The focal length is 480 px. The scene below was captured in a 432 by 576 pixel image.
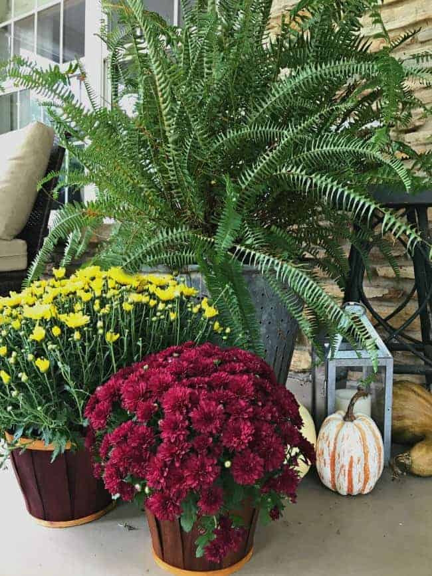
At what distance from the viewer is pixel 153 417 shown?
667mm

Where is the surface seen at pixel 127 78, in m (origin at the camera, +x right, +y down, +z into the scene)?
(-0.21, -0.50, 1.15)

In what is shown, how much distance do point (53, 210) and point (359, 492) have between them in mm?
2101

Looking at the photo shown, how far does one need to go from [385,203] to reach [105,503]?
830 mm

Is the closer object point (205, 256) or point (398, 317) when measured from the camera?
point (205, 256)

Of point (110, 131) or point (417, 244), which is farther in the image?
point (417, 244)

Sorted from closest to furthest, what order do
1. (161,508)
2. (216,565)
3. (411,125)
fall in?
(161,508) → (216,565) → (411,125)

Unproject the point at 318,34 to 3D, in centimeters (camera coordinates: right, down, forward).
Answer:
(20, -50, 96)

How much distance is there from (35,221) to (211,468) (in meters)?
1.45

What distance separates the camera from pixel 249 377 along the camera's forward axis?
0.69 metres

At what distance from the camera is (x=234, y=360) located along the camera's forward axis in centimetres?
76

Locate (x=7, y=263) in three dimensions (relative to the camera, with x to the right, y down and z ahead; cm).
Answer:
(-73, -9, 170)

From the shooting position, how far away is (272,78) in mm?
1023

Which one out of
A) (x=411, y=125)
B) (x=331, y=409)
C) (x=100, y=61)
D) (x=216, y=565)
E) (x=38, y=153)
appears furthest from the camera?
(x=100, y=61)

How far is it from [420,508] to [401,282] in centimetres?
73

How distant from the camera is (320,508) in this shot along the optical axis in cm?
91

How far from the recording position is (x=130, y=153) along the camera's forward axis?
97 centimetres

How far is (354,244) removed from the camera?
1.07 m

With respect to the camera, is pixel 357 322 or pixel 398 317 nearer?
pixel 357 322

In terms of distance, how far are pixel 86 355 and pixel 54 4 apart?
2722 millimetres

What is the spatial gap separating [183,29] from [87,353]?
0.73m

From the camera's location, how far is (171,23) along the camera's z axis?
207 cm

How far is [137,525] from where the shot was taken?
0.86 m
